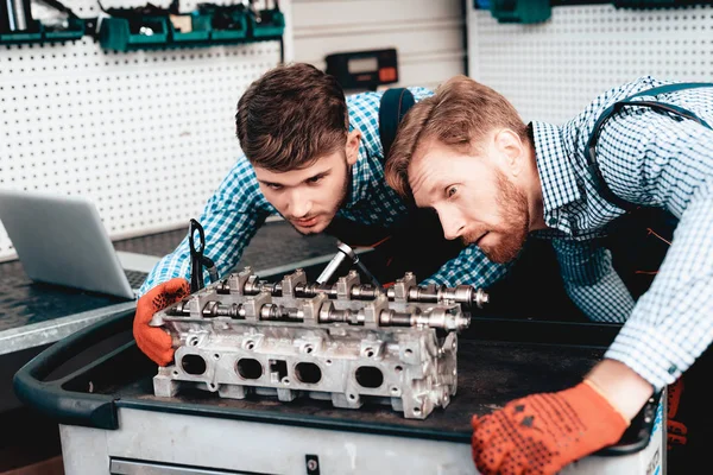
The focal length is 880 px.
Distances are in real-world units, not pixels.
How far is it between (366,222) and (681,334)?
108 centimetres

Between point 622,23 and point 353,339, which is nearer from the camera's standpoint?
point 353,339

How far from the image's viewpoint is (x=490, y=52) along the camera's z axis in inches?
130

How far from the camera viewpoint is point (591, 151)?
1474 millimetres

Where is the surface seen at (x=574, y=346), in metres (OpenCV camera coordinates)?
(0.37, 0.18, 1.50)

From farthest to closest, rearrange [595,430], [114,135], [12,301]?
[114,135]
[12,301]
[595,430]

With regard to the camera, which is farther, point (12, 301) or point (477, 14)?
point (477, 14)

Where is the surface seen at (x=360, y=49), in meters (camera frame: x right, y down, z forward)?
(0.01, -0.68, 3.17)

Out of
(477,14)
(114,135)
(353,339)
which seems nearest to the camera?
(353,339)

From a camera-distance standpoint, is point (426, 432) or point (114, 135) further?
point (114, 135)

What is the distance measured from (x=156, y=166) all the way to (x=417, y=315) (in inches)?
62.6

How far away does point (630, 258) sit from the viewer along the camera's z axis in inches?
76.0

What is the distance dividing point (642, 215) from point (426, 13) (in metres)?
1.97

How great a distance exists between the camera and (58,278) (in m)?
2.09

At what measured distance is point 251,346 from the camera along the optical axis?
1291 mm

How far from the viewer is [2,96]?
2.33 metres

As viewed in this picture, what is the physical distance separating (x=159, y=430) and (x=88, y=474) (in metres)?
0.15

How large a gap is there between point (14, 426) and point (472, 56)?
2.09 m

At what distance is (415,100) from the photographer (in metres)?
1.95

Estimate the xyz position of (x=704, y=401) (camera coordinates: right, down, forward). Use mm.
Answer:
(744, 352, 1889)

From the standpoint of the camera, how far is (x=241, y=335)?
4.34 ft

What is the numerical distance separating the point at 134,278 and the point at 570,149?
1105mm

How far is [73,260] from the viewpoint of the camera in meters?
2.00
